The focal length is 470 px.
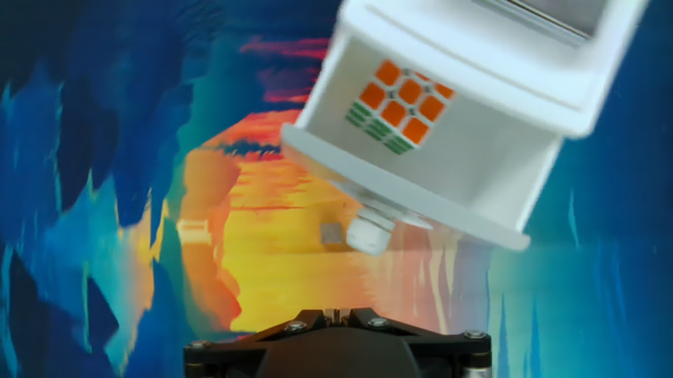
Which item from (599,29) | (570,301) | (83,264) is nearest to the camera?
(599,29)

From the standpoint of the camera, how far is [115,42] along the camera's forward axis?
44.7 cm

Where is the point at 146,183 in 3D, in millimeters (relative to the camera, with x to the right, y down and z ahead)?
(-182, -12, 447)

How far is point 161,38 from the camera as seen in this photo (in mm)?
453

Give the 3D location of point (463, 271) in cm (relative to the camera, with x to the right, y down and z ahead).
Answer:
(12.4, 7.7, 48.1)

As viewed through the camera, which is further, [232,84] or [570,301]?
[570,301]

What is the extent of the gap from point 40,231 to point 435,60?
378 millimetres

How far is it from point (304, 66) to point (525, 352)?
0.364 meters

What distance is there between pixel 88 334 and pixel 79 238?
8.7 cm

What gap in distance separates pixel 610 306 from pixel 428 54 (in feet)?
1.229

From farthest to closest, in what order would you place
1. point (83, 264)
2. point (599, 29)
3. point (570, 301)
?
point (570, 301)
point (83, 264)
point (599, 29)

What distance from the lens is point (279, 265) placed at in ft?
1.508

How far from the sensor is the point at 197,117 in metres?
0.455

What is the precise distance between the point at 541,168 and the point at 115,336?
1.273 ft

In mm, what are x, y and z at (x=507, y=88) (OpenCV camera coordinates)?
(100, -64, 286)

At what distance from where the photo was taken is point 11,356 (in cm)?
42.3

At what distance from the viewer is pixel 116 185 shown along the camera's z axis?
0.443m

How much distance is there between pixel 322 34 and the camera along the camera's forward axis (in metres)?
0.472

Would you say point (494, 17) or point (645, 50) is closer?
point (494, 17)

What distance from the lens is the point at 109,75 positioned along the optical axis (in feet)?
1.461

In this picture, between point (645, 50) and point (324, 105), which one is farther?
point (645, 50)

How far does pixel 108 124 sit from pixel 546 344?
48.1 cm

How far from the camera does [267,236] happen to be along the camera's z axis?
0.459 meters
